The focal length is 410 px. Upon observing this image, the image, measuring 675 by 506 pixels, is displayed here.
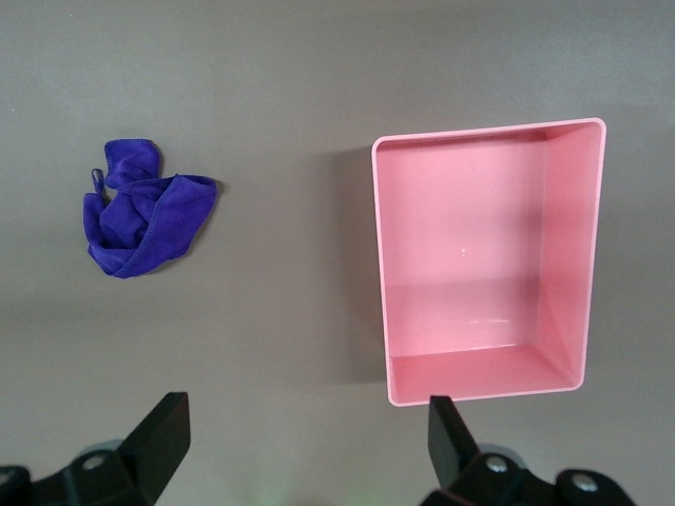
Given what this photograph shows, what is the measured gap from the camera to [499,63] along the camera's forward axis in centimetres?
48.8

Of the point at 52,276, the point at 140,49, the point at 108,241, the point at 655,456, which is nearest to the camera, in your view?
the point at 140,49

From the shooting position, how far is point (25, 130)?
0.502 m

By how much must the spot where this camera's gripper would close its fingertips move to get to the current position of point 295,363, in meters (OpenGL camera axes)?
(-0.054, -0.098, -0.430)

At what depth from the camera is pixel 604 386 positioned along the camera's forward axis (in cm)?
61.2

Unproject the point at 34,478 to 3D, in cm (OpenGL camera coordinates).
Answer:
(-48.5, -35.4, -64.2)

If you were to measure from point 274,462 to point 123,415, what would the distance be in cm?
24.2

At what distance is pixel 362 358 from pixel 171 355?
0.908ft

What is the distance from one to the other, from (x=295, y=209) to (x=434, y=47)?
25.7cm

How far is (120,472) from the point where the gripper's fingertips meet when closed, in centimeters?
7.5

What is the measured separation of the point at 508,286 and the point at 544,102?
0.240 metres

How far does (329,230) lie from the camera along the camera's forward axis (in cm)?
54.1

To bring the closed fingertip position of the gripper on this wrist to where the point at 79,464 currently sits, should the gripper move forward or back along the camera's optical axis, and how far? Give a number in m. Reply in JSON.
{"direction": "back", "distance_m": 0.061}

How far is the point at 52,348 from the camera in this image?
1.912 ft

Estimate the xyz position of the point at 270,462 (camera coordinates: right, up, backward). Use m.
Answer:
(-0.110, -0.329, -0.642)

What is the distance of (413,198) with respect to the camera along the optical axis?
0.529 meters

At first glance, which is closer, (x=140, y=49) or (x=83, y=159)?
(x=140, y=49)

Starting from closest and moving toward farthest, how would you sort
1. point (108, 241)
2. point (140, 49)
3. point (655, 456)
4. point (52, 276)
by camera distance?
point (140, 49), point (108, 241), point (52, 276), point (655, 456)

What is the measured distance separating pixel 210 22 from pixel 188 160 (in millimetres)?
163

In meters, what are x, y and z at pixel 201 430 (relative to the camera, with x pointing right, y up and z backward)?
(-0.213, -0.271, -0.624)

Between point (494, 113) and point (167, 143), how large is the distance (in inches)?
16.12

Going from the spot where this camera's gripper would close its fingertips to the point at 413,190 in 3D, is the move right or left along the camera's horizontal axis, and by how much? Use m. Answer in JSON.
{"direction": "right", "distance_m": 0.106}

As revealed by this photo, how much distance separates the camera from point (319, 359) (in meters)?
0.593

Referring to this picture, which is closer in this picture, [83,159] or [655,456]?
[83,159]

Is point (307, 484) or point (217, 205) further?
point (307, 484)

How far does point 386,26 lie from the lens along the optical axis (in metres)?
0.475

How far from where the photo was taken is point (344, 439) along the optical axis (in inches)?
24.88
